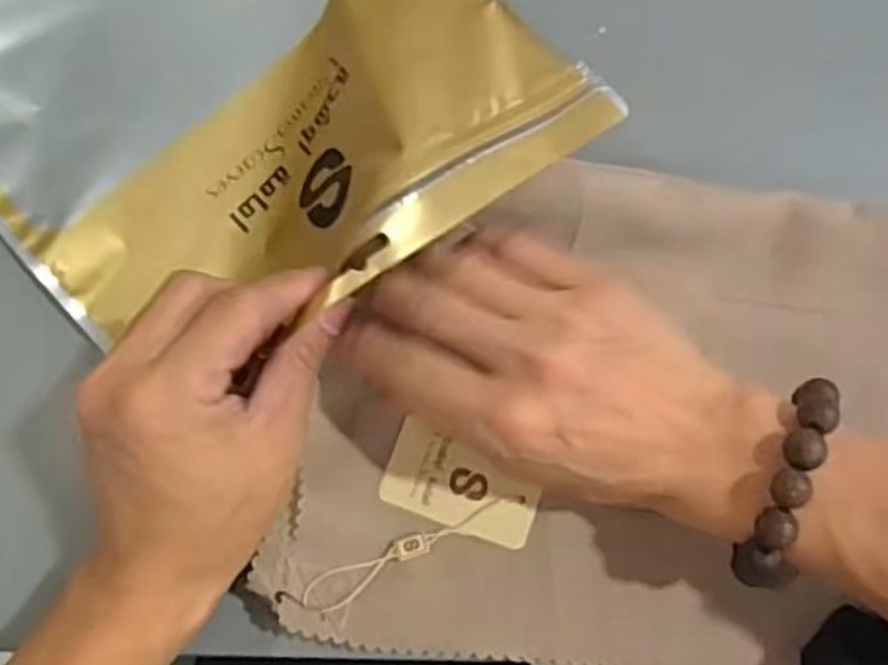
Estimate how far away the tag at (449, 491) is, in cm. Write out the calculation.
Opposite edges: (388, 457), (535, 519)
True size ≈ 6.7 cm
Size in pixels = √((535 - 388)² + (519 - 457)²) = 160 px
Focal length ≈ 850 px
Depth = focal length · true size / size in pixels = 850 · 6.7 / 160 = 35.6 cm
